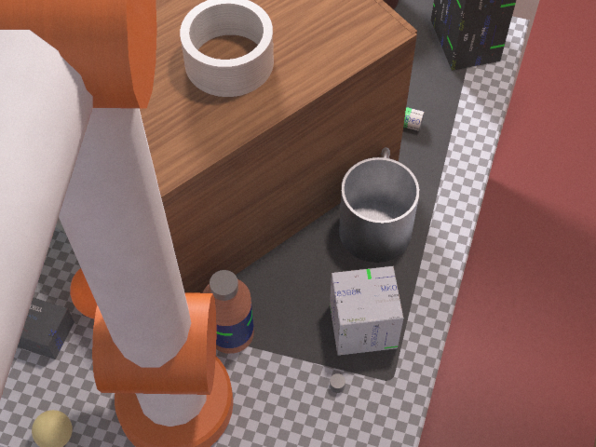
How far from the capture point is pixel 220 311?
1.06 m

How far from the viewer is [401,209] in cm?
122.9

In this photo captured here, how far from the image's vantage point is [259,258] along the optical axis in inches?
47.41

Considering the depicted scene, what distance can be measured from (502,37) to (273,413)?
592 millimetres

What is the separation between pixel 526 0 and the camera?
5.453 ft

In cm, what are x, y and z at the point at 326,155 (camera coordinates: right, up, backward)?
(3.2, 7.8, -112.7)

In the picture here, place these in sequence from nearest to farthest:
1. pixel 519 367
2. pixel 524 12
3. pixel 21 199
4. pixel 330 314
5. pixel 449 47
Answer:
1. pixel 21 199
2. pixel 330 314
3. pixel 449 47
4. pixel 524 12
5. pixel 519 367

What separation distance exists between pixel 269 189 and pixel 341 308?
0.15 m

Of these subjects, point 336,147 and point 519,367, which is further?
point 519,367

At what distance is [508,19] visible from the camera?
1290mm

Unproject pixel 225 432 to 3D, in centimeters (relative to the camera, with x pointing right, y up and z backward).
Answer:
(-8.0, -23.2, -109.2)

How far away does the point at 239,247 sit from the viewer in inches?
45.19

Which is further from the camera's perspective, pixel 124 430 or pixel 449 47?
pixel 449 47

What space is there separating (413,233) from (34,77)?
780mm

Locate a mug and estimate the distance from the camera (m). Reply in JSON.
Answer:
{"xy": [378, 200], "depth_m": 1.242}

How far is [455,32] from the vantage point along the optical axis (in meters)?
1.30

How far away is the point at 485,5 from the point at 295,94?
1.192 feet

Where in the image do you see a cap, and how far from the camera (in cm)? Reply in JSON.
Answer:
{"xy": [337, 383], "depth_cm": 110.6}

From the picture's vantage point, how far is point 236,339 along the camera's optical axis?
110.9 cm
